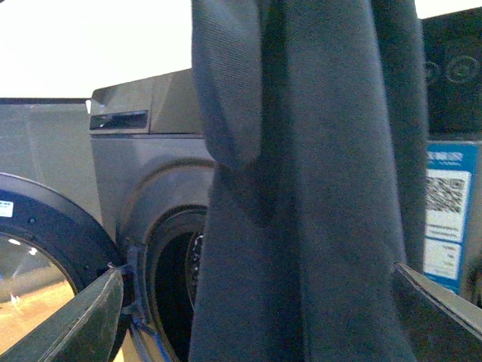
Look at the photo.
In this image, the blue-white label at (449, 213) sits on the gripper's right.
In this image, the clothes at (310, 213) sit on the gripper's right.
Ignoring sideways offset, the blue-white label at (449, 213) is ahead of the fingertips along the tool axis by 0.12 m.
Along where the gripper points, the separation between its tips and the clothes at (310, 213) is 0.06 m.
